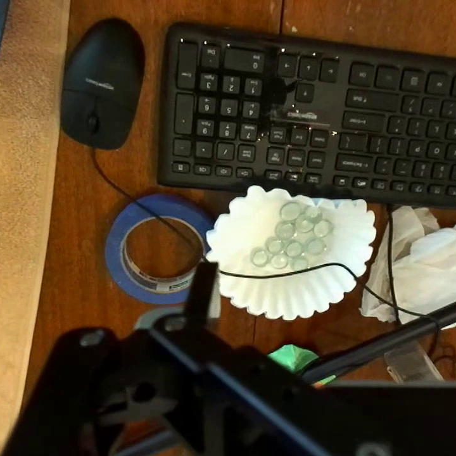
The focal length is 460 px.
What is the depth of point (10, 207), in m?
0.43
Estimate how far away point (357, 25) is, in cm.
40.3
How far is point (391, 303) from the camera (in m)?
0.50
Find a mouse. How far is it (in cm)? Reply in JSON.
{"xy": [102, 83], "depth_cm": 37.1}
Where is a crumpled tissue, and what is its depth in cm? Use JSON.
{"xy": [432, 266], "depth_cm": 48.3}
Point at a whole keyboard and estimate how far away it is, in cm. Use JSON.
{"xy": [454, 129], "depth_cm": 42.8}
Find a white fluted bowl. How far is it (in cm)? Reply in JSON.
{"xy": [292, 294], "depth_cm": 47.3}
